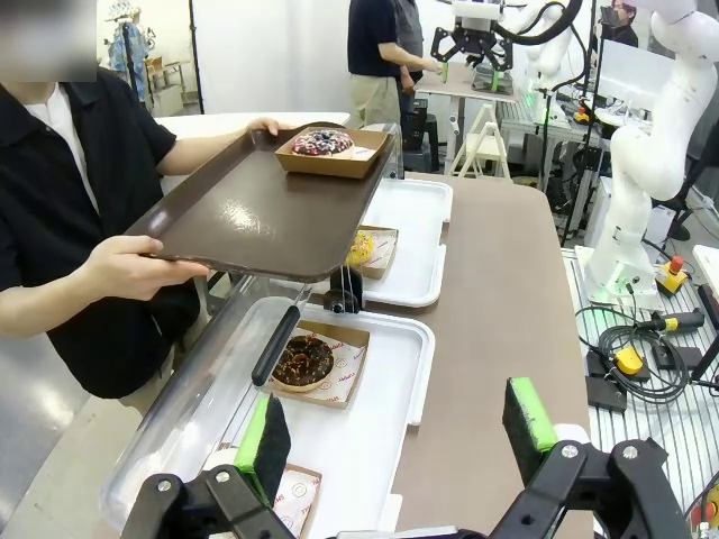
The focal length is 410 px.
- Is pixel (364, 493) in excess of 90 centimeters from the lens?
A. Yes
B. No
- B
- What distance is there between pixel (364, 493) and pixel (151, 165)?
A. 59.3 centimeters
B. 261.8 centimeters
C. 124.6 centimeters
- A
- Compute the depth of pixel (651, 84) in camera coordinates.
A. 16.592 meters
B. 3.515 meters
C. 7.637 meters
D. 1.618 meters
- D
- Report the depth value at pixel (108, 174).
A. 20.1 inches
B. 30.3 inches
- A
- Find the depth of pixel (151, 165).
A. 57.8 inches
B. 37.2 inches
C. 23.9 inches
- C
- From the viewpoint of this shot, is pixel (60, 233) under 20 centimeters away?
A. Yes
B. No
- B
